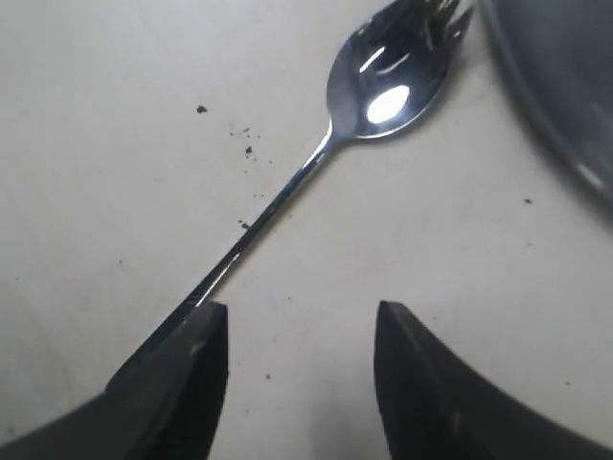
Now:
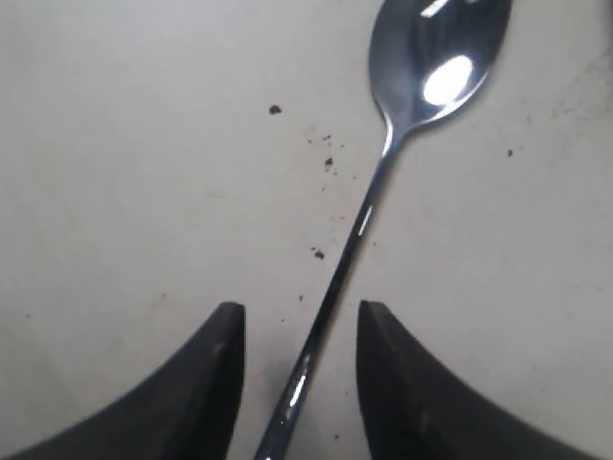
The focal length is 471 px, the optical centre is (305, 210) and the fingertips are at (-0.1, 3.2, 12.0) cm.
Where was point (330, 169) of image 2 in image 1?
[250, 156]
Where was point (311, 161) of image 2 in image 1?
[232, 149]
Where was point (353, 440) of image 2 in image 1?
[289, 383]
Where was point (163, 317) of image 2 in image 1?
[121, 279]
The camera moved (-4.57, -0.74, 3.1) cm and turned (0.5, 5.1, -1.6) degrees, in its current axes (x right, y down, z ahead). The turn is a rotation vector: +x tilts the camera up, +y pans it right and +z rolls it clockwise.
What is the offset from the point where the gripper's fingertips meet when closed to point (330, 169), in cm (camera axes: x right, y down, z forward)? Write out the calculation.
Same point in image 1: (250, 156)
Lens distortion: small
Without the rotation = (250, 156) rotated by (-0.5, -5.1, 1.6) degrees = (209, 157)
Parallax in x = 209 - 330 = -121 px
Pixels from centre = 209 - 305 = -96 px
Depth = (focal length · move right - pixels from centre · move ahead) / parallax = (471 · (-4.57) - (-96) · 3.1) / (-121) = (-2152.47 - (-297.6)) / (-121) = -1854.87 / (-121) = 15.3 cm
Right of the camera = (x - centre x) · depth / focal length = (330 - 305) · 15.3 / 471 = 0.8 cm
Down from the camera = (y - centre y) · depth / focal length = (169 - 210) · 15.3 / 471 = -1.3 cm
From the fingertips = (right, down, depth) - fingertips = (0.8, -1.3, 15.3) - (-0.1, 3.2, 12.0) = (0.9, -4.5, 3.3) cm
Would closing now pinch that exact spot? no
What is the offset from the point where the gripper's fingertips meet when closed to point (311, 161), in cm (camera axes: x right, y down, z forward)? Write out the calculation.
Same point in image 1: (232, 149)
Lens distortion: small
Without the rotation = (232, 149) rotated by (-0.5, -5.1, 1.6) degrees = (190, 149)
Parallax in x = 190 - 311 = -121 px
Pixels from centre = 190 - 305 = -115 px
Depth = (focal length · move right - pixels from centre · move ahead) / parallax = (471 · (-4.57) - (-115) · 3.1) / (-121) = (-2152.47 - (-356.5)) / (-121) = -1795.97 / (-121) = 14.8 cm
Right of the camera = (x - centre x) · depth / focal length = (311 - 305) · 14.8 / 471 = 0.2 cm
Down from the camera = (y - centre y) · depth / focal length = (161 - 210) · 14.8 / 471 = -1.5 cm
From the fingertips = (right, down, depth) - fingertips = (0.2, -1.5, 14.8) - (-0.1, 3.2, 12.0) = (0.3, -4.7, 2.8) cm
Would closing now pinch that exact spot? no
